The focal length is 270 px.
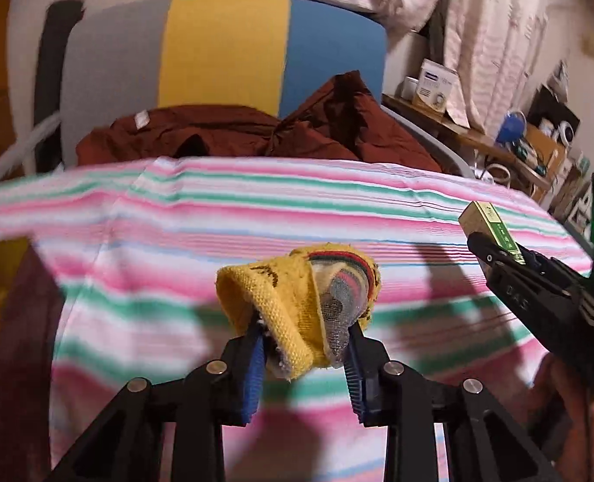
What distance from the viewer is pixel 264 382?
0.128 m

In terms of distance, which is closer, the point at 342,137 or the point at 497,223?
the point at 497,223

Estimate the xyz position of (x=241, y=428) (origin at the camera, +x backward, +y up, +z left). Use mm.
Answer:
(-106, -93, 28)

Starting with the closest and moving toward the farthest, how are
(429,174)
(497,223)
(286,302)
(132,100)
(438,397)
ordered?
(438,397), (286,302), (497,223), (429,174), (132,100)

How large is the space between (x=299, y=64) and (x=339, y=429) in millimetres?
874

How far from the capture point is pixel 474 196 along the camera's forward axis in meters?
0.387

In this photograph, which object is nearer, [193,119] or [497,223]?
[497,223]

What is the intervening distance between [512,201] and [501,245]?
16.21 inches

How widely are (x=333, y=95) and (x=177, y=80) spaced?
45.8 cm

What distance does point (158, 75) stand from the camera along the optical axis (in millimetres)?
596

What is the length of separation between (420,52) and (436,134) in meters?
0.567

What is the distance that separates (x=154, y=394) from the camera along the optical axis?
62 mm

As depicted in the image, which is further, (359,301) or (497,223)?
(497,223)

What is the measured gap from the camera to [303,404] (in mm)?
122

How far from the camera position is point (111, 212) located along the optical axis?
20.1cm

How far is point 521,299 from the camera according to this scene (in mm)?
112

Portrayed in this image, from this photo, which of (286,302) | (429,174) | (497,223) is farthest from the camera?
(429,174)

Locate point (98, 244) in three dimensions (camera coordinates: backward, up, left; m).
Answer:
(-0.173, -0.002, 0.162)

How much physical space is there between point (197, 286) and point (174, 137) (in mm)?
545

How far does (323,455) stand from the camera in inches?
3.97

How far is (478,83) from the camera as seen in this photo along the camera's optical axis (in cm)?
94.5

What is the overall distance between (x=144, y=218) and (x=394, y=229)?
9.54 inches

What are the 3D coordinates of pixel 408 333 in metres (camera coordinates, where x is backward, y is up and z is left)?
(-0.169, -0.066, -0.079)
